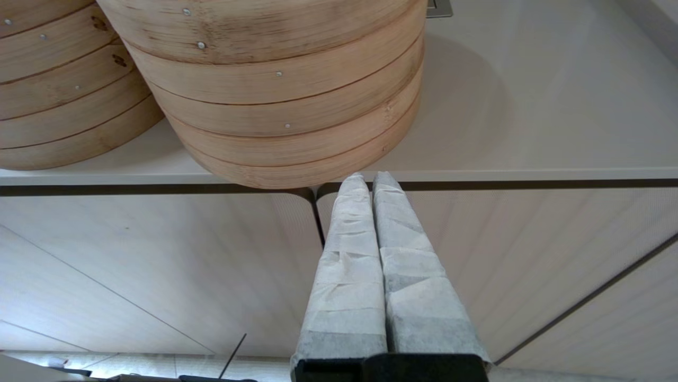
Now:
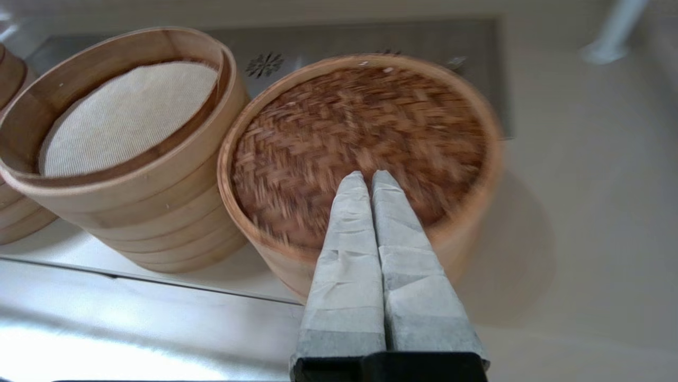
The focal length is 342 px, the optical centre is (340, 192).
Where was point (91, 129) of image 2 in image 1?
out of view
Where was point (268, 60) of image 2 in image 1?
out of view
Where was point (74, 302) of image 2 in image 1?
out of view
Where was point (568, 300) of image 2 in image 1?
[528, 137]
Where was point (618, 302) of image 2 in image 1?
[578, 132]
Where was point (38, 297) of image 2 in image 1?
out of view
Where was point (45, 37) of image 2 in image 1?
out of view
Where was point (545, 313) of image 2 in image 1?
[507, 152]
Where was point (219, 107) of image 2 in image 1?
out of view
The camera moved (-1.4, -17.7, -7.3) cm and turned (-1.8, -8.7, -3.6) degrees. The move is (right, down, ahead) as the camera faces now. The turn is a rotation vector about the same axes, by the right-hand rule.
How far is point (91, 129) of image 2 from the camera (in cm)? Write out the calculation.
Match in image 1: out of view, so can't triangulate
Depth by eye ≈ 42.8 cm
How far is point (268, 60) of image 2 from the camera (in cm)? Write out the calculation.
Match in image 1: out of view, so can't triangulate
Depth by eye ≈ 74.7 cm
